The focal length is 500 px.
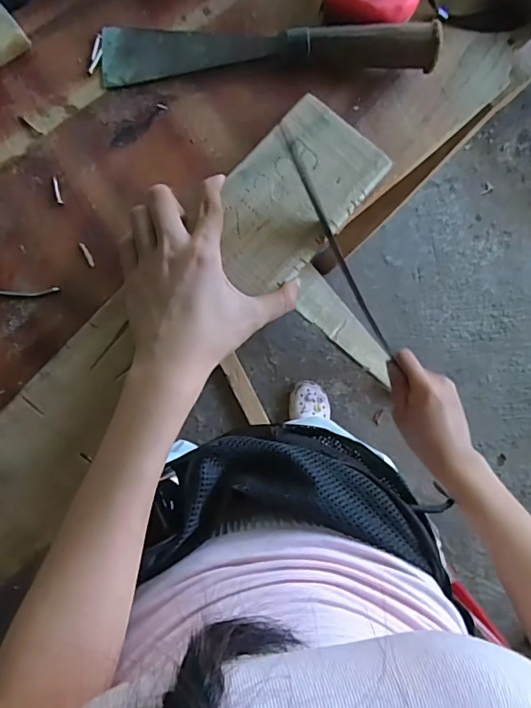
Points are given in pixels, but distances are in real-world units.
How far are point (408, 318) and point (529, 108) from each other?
26.02 inches

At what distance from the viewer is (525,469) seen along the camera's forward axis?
1.304 m

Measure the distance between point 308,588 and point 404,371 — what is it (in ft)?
0.707

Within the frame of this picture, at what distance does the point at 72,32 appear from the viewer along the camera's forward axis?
374mm

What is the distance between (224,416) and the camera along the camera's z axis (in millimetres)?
1244

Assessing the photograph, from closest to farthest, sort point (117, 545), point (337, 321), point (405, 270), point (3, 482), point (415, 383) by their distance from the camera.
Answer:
point (117, 545), point (3, 482), point (415, 383), point (337, 321), point (405, 270)

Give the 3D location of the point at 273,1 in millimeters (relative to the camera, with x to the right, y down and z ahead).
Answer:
(7, -277, 389)

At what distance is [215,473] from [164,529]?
5.8 centimetres

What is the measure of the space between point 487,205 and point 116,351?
4.170 feet

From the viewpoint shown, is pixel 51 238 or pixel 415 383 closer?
pixel 51 238

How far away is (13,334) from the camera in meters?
0.359

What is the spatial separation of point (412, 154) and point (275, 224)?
130 mm

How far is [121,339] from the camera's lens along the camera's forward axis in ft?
1.120

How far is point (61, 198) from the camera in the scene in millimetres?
366

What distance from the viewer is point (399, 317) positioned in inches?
51.47

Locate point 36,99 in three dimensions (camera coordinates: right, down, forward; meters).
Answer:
(-0.171, -0.189, 0.369)

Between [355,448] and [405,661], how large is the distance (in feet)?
0.833

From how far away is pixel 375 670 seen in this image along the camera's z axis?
183 millimetres

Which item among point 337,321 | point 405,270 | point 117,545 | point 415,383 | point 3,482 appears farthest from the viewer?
point 405,270

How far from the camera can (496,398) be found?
51.30 inches

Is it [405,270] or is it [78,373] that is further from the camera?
[405,270]

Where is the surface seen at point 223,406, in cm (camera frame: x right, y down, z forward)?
(-10.4, 13.1, 124.3)
